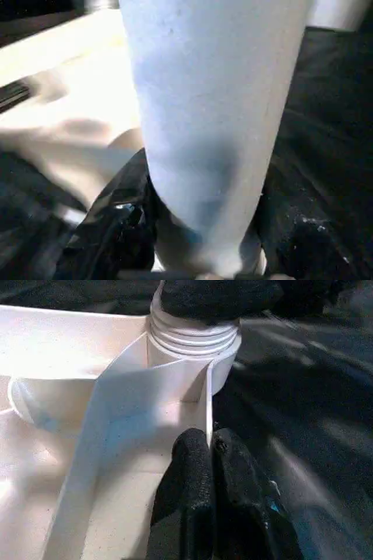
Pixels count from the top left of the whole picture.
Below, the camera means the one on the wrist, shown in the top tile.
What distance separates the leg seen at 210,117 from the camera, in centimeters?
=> 5.7 centimeters
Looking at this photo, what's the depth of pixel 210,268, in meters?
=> 0.091 meters
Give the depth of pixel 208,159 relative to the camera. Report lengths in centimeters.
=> 6.4 centimeters
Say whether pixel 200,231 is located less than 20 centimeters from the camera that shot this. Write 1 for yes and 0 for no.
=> 1
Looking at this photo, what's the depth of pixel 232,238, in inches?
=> 3.3 inches
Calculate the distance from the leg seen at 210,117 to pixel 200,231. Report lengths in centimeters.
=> 4.4 centimeters
